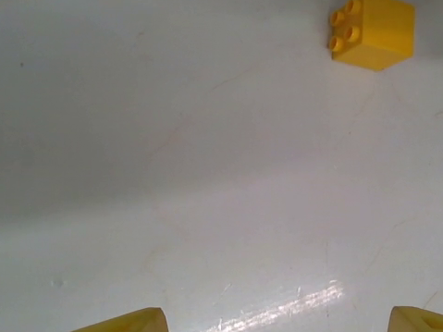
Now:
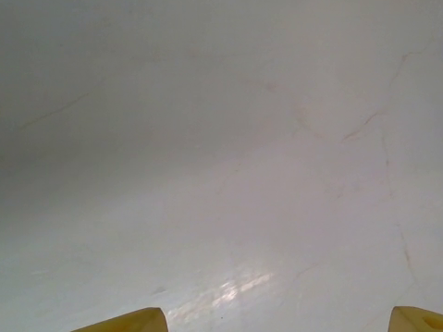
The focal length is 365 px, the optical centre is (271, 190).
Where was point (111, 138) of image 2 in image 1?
[264, 100]
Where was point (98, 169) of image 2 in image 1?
[255, 121]
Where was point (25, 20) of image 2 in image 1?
[218, 19]
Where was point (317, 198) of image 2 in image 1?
[412, 163]
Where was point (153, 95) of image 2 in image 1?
[293, 71]
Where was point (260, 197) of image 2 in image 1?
[366, 156]
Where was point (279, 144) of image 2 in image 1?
[381, 115]
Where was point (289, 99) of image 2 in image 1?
[390, 80]
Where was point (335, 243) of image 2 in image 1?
[426, 204]
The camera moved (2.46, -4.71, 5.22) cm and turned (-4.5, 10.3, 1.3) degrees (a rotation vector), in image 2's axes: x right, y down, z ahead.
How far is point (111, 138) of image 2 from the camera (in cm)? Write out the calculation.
Match in image 1: (264, 100)
Lens distortion: small
Corrected for the turn = (264, 100) rotated by (4.5, -10.3, -1.3) degrees = (194, 68)
Disparity in x = 194 - 111 = 83 px
Pixels from centre = 194 - 271 = -77 px
Depth = (focal length * move right - pixels from centre * move ahead) / disparity = (365 * 2.46 - (-77) * 5.22) / 83 = (897.9 - (-401.94)) / 83 = 1299.84 / 83 = 15.7 cm
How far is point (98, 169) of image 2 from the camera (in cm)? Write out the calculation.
Match in image 1: (255, 121)
Lens distortion: small
Corrected for the turn = (255, 121) rotated by (4.5, -10.3, -1.3) degrees = (185, 90)
Disparity in x = 185 - 98 = 87 px
Pixels from centre = 185 - 271 = -86 px
Depth = (focal length * move right - pixels from centre * move ahead) / disparity = (365 * 2.46 - (-86) * 5.22) / 87 = (897.9 - (-448.92)) / 87 = 1346.82 / 87 = 15.5 cm
